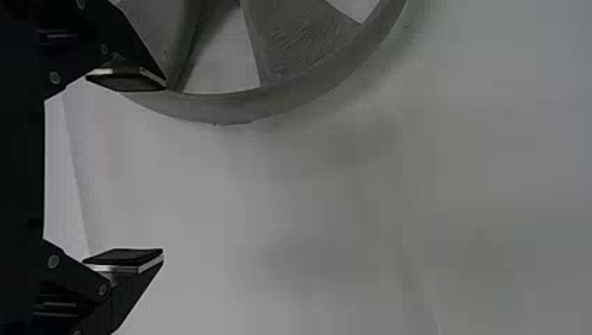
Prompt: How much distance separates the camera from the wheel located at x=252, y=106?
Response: About 21.1 centimeters.

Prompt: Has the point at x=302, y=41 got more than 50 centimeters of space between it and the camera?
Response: Nope.

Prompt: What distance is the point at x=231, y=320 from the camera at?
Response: About 24.4 centimeters.

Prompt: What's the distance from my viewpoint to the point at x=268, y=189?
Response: About 24.7 centimeters.

